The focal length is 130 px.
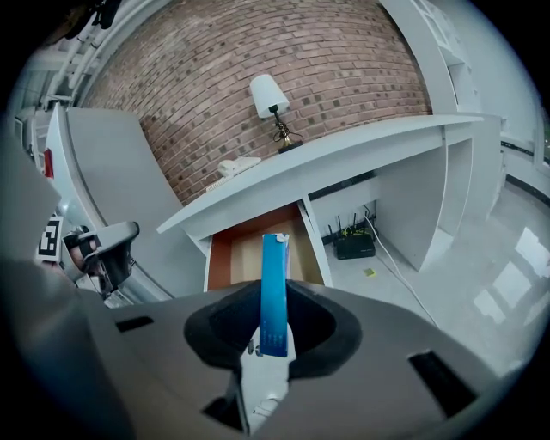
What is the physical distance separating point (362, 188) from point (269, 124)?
2.153 ft

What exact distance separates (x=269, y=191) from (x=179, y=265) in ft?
2.174

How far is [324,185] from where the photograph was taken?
0.849ft

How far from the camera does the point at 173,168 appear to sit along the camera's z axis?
708 mm

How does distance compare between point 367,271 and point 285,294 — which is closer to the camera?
point 285,294

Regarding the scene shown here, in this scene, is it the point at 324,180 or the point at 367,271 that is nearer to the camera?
the point at 324,180

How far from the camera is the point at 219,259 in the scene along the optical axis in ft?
1.191

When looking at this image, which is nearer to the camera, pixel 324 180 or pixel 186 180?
pixel 324 180

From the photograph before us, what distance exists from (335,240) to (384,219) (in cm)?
37.0

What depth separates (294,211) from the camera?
40.4cm

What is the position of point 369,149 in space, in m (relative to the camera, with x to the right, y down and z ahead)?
(0.195, -0.141, 0.215)

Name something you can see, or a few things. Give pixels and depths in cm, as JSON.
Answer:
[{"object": "white desk", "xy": [344, 158], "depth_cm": 22.7}, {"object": "blue box", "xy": [273, 294], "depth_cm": 9.6}, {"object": "drawer", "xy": [257, 253], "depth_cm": 39.8}]

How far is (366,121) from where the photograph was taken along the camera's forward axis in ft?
1.960

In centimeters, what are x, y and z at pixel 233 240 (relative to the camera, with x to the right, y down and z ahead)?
(-15.2, 8.1, 46.2)

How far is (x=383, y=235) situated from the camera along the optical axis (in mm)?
756

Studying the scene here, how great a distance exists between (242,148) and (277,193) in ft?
1.924

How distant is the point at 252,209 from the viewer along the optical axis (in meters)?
0.277

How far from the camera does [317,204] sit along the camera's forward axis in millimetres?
749
